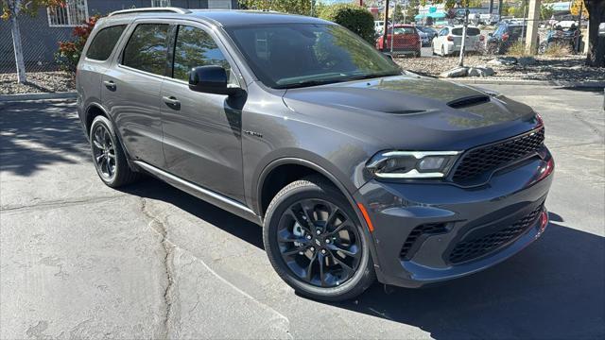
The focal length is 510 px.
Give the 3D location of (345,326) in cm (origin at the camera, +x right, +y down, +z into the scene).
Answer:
(26, 94, 305)

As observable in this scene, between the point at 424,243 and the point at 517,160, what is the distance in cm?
92

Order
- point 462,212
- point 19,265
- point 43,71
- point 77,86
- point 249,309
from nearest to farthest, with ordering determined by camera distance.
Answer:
point 462,212 → point 249,309 → point 19,265 → point 77,86 → point 43,71

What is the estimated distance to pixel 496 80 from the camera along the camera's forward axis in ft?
46.4

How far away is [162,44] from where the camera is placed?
14.6ft

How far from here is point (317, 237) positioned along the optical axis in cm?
324

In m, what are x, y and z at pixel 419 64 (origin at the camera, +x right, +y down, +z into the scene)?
(4.37, -3.94, 18.94)

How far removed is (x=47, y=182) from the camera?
19.1 feet

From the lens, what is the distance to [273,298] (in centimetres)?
337

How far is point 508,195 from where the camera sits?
2.94 metres

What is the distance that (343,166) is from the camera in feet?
9.48

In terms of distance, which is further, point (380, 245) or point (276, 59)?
point (276, 59)

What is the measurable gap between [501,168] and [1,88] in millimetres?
13265

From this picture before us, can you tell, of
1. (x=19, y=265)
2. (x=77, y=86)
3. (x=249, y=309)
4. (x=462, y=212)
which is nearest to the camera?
(x=462, y=212)

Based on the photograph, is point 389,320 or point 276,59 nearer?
point 389,320

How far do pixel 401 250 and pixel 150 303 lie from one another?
168 centimetres

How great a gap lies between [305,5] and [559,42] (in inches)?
650

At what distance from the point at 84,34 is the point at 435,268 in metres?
12.7

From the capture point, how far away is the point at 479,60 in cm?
2009

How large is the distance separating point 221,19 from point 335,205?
197 cm

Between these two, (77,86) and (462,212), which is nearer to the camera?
(462,212)

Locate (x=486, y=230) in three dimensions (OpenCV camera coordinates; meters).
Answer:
(1.05, 0.35, 2.90)

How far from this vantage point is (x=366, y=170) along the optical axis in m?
2.82
